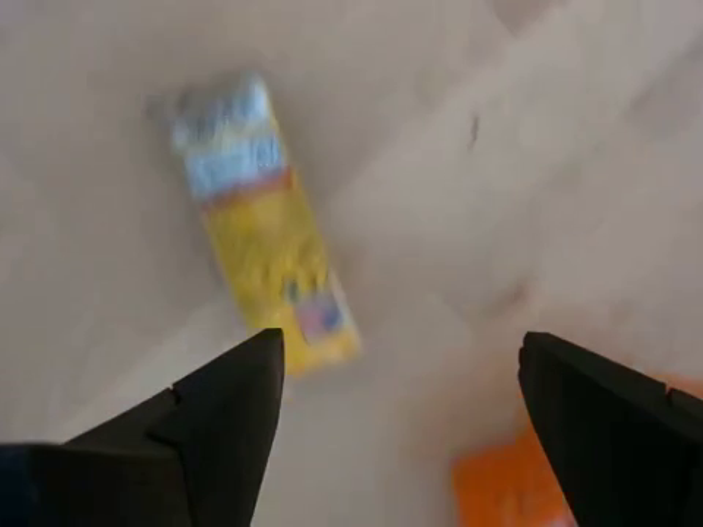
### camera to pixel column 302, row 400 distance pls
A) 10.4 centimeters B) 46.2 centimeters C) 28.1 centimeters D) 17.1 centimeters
D)

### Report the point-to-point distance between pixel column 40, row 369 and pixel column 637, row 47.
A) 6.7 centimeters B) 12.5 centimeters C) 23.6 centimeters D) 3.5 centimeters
C)

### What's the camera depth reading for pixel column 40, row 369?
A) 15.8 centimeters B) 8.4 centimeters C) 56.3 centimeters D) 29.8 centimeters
A)

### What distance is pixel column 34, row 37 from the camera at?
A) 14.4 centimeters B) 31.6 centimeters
A)

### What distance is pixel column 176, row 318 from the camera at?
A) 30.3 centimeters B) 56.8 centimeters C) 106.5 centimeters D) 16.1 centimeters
D)

